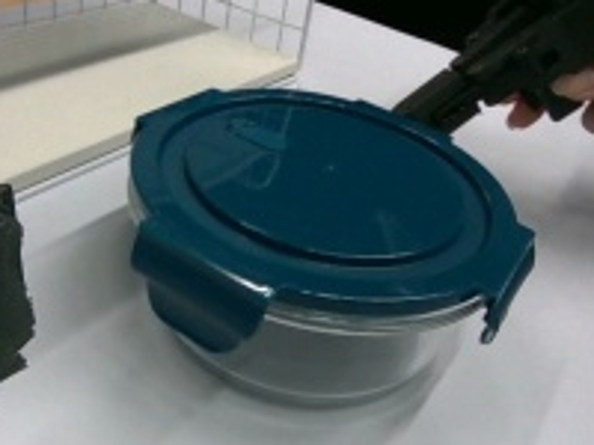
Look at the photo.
I wonder if the spot at column 322, row 105 is further away from the camera than the dark teal clip-on lid near column 325, row 215.
(a) Yes (b) No
a
Does the spot at column 236, row 256 sit beyond the 8 cm mark from the camera?
(a) Yes (b) No
a
Given the spot at column 81, row 126 and the spot at column 553, row 434, return the one closer to the camera.
(a) the spot at column 81, row 126 (b) the spot at column 553, row 434
b
Based on this photo, what's the distance between the dark teal clip-on lid near column 325, row 215 and the spot at column 488, row 140?
(a) 28.2 cm (b) 72.2 cm (c) 45.2 cm (d) 115.4 cm
a
What's the range from the camera to the spot at column 54, row 404?
(a) 22.0 cm (b) 33.7 cm
a
